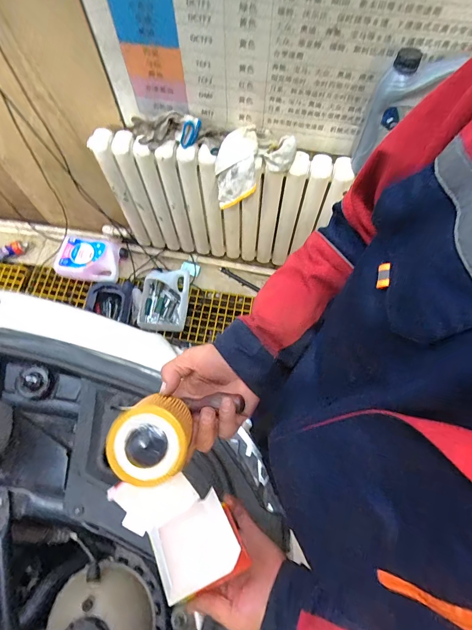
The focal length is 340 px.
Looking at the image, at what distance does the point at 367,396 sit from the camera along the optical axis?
0.24 metres

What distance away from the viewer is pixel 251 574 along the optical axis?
0.43 m

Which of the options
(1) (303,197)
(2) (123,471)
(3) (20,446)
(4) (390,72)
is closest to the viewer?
(2) (123,471)

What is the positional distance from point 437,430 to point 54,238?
1.96 metres

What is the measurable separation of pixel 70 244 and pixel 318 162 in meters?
1.23

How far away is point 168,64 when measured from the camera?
0.90 meters

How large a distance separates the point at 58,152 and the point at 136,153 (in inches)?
13.54

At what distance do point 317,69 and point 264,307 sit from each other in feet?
2.50

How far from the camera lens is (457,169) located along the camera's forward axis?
0.21 m

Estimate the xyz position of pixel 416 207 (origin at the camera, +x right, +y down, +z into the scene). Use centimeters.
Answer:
(12.6, -7.5, 23.4)

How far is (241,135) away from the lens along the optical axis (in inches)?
38.66

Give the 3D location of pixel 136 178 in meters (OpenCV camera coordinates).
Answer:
(-0.345, -0.472, 1.165)

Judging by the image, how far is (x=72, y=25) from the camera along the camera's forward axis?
860 mm

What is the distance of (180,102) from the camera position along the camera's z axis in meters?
0.98

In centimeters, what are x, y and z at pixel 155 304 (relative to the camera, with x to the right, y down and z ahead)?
(-38.3, -5.1, 160.2)

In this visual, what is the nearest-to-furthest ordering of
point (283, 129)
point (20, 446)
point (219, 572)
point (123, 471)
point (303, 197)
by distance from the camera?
1. point (123, 471)
2. point (219, 572)
3. point (20, 446)
4. point (283, 129)
5. point (303, 197)

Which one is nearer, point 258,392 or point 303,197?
point 258,392

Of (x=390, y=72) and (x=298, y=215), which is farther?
(x=298, y=215)

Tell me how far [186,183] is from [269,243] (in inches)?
17.15

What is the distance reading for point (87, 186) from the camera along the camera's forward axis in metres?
1.35

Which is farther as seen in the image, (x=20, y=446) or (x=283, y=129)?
(x=283, y=129)

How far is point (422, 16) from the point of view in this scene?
2.301ft

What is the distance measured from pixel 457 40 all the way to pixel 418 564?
96.7 cm
